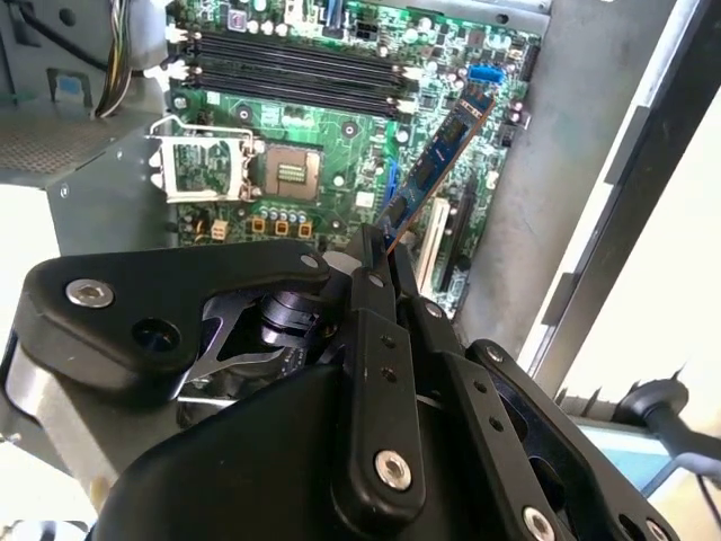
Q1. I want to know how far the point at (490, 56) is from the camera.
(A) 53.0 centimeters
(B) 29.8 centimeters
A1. B

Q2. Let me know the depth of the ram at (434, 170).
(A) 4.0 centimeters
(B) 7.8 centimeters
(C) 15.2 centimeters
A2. C

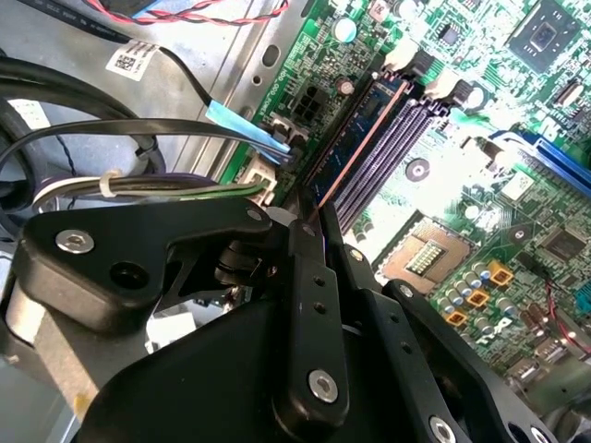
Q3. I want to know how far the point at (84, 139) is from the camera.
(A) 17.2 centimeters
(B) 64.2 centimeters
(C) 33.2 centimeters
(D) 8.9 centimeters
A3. A

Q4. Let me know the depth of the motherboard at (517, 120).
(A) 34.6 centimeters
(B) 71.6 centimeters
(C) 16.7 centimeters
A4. C

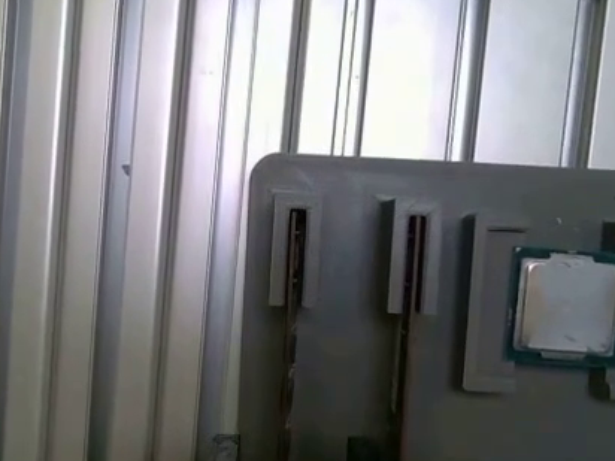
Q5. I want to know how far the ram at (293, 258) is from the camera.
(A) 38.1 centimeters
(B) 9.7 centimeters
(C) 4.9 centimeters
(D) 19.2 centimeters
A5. D

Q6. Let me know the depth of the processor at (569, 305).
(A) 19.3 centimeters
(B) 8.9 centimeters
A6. A

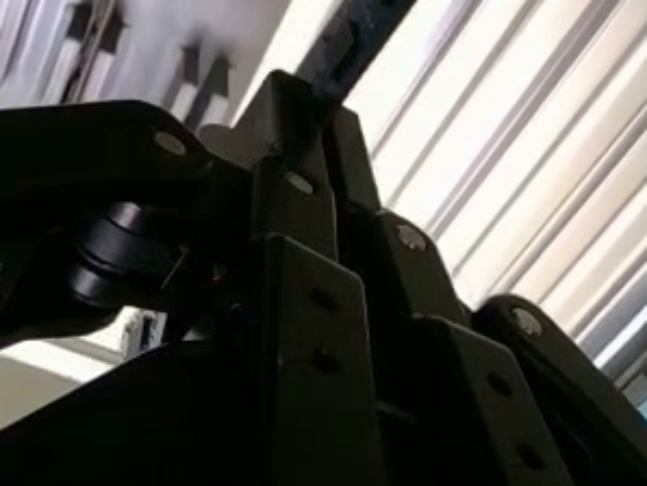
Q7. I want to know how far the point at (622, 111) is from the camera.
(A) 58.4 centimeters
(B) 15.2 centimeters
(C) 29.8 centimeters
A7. C

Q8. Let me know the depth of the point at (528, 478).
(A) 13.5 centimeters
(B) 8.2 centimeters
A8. B

